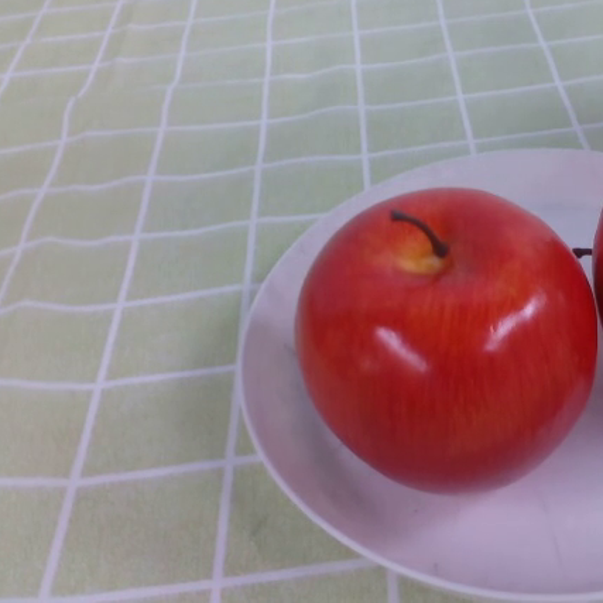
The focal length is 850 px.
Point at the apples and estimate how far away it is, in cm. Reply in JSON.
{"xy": [448, 335], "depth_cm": 19.9}
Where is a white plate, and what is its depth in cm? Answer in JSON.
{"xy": [442, 534], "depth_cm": 23.6}
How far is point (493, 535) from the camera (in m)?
0.234
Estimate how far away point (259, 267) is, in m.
0.330
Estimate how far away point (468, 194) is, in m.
0.237
